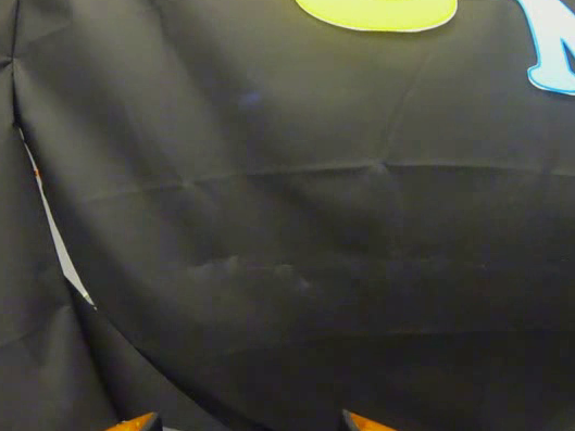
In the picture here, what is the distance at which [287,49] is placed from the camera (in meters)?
0.50

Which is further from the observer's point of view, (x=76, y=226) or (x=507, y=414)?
(x=507, y=414)

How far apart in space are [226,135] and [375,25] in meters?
0.33

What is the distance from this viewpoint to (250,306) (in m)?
0.64

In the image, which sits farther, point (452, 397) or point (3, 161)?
point (452, 397)

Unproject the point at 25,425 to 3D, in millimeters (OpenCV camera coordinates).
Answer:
(-500, 432, 400)

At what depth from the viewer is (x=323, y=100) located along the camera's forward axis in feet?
1.74

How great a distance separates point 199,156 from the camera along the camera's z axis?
1.792 ft

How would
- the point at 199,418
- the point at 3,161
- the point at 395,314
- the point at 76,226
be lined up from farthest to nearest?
the point at 199,418 > the point at 395,314 > the point at 76,226 > the point at 3,161

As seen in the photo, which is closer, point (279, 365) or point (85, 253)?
point (85, 253)

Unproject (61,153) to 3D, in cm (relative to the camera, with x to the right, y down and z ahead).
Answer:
(-36.3, -13.6, 48.3)

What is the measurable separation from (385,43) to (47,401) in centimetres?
94.6

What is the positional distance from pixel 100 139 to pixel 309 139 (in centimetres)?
33.5

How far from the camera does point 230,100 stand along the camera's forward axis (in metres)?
0.53

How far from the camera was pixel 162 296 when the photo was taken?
0.60 m

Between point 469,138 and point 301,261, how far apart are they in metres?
0.39

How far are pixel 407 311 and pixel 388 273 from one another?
0.336 feet

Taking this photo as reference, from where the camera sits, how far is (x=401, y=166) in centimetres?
55.2

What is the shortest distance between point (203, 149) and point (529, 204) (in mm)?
571

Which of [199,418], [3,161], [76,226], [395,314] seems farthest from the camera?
[199,418]

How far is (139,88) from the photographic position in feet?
1.60

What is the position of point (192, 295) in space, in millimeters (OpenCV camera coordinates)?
(-175, 168, 615)

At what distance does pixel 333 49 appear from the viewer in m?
0.50
